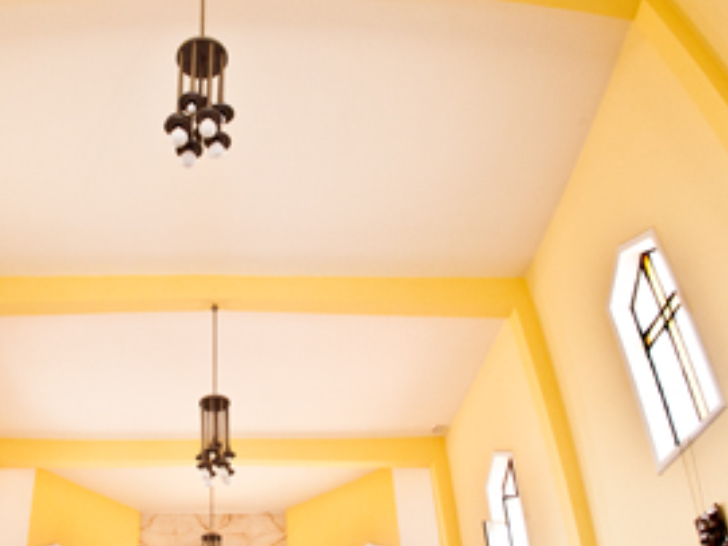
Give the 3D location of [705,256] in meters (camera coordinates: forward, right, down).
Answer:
(6.96, 2.19, -0.09)

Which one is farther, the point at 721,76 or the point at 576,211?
the point at 576,211

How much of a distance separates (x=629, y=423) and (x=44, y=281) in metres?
5.53

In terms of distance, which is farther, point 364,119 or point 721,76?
point 364,119

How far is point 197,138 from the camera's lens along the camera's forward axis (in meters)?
5.78

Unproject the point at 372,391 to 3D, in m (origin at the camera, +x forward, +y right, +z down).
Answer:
(12.48, 0.08, 1.48)

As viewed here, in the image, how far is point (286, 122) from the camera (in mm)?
7932

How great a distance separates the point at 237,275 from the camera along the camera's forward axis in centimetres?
984

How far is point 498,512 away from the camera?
1174 cm

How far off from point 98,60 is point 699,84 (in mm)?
3988

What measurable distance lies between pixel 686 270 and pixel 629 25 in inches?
68.8

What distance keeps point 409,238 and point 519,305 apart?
1.39 m

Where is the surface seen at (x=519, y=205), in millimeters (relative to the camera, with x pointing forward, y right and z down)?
(9321, 1359, -585)

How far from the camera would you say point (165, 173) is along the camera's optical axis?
8.32 meters

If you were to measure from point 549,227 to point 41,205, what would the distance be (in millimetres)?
4647

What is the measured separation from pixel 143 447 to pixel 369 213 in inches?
232

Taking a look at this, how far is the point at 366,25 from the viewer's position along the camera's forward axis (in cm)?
720

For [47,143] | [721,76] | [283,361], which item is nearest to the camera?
[721,76]

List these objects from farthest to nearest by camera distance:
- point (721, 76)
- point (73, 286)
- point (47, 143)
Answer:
point (73, 286) → point (47, 143) → point (721, 76)

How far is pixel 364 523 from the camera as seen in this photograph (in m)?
15.4

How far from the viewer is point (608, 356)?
8658mm

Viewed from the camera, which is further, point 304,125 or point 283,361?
point 283,361

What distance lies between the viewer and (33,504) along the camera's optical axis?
13.8 m
